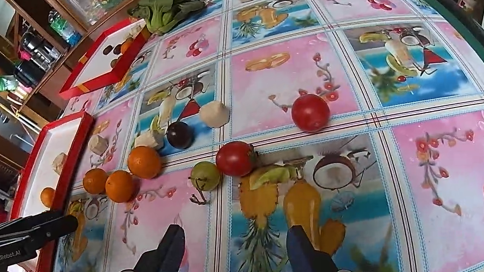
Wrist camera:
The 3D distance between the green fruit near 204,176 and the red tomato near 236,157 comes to 0.030 meters.
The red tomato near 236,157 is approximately 0.034 meters in width.
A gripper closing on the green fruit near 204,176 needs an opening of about 0.024 meters.
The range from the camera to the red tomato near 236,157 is 0.185 meters.
